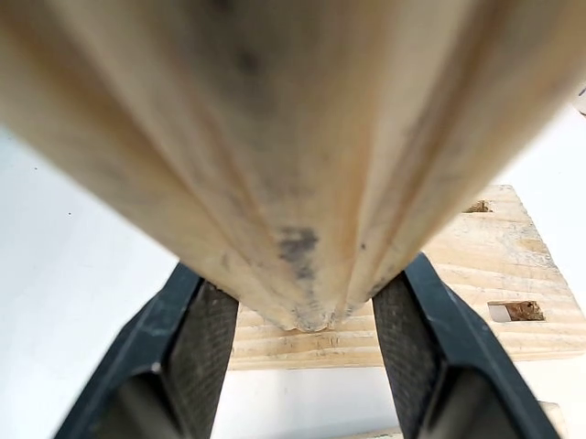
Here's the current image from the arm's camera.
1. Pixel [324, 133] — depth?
4.5 centimetres.
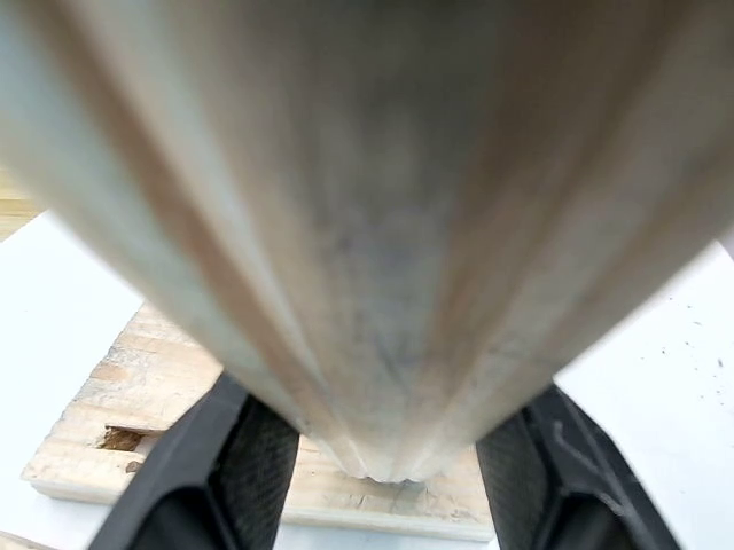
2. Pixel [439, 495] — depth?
11.7 centimetres.
